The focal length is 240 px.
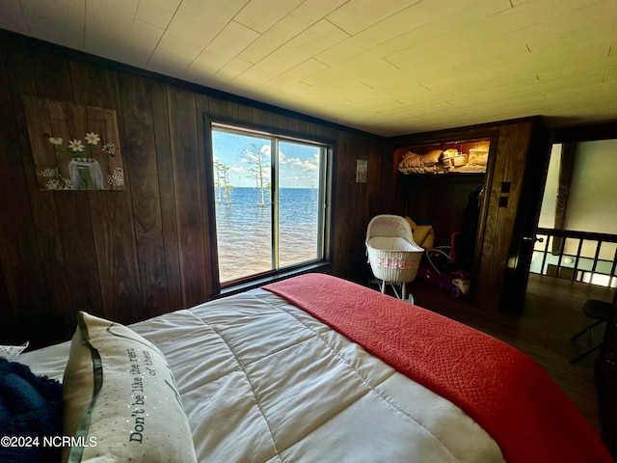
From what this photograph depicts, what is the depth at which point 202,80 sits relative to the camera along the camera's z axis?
70.3 inches

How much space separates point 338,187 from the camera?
10.1 ft

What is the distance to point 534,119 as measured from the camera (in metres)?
2.40

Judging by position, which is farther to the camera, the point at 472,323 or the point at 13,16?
the point at 472,323

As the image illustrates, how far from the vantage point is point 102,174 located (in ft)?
5.11

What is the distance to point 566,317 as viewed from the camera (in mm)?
2697

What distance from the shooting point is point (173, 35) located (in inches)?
49.2

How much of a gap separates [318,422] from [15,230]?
1.88 meters

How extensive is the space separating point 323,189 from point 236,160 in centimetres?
115

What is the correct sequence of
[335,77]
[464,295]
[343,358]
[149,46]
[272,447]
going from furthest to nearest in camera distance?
[464,295] → [335,77] → [149,46] → [343,358] → [272,447]

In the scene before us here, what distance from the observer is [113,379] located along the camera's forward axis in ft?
1.98

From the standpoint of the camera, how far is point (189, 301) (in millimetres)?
2025

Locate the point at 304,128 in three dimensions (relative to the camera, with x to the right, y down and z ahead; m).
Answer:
(-0.05, -1.10, 2.62)

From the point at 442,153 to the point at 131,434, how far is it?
12.7ft

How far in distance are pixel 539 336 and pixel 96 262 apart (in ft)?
12.4

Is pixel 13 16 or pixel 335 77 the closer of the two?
pixel 13 16

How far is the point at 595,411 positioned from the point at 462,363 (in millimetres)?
1494

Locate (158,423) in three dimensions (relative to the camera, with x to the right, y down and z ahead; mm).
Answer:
(-326, 419, 530)

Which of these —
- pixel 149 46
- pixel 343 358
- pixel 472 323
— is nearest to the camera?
pixel 343 358

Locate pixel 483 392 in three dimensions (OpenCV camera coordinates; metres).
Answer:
(0.59, 0.54, 0.81)

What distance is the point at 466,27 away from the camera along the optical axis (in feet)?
3.71

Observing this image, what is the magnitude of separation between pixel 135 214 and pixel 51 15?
1.05m

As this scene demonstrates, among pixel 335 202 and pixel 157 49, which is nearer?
pixel 157 49
